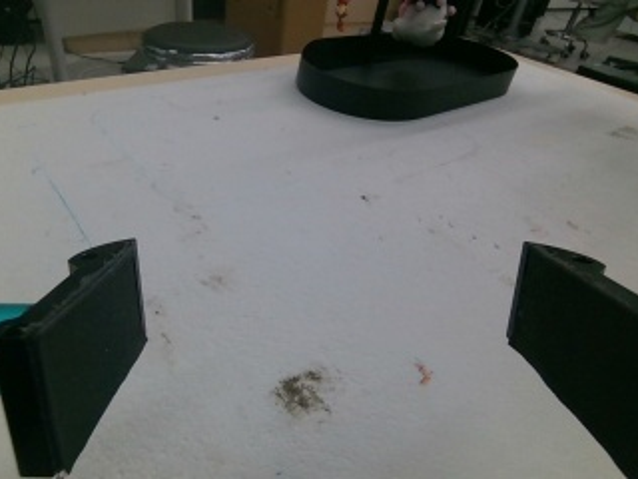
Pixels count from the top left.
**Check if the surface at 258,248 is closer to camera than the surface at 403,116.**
yes

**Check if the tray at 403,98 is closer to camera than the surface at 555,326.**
no

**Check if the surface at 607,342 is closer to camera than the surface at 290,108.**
yes

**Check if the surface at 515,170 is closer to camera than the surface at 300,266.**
no

